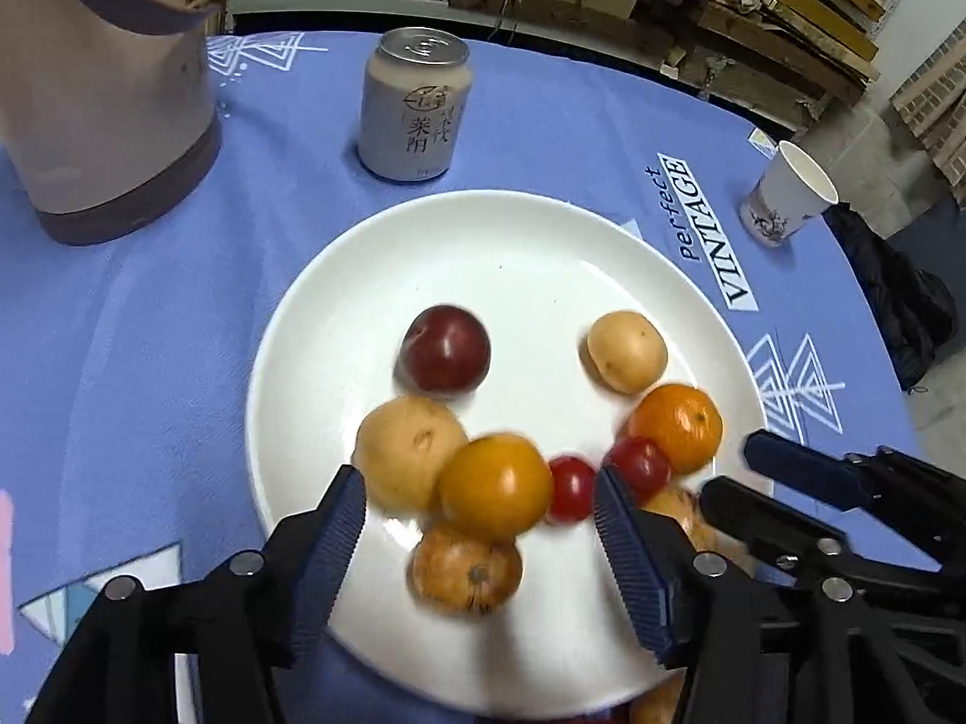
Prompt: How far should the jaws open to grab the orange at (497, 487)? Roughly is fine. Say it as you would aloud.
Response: Four centimetres.

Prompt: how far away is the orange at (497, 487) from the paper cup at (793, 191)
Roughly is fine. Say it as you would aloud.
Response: Thirty-six centimetres.

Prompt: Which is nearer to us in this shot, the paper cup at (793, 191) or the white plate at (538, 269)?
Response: The white plate.

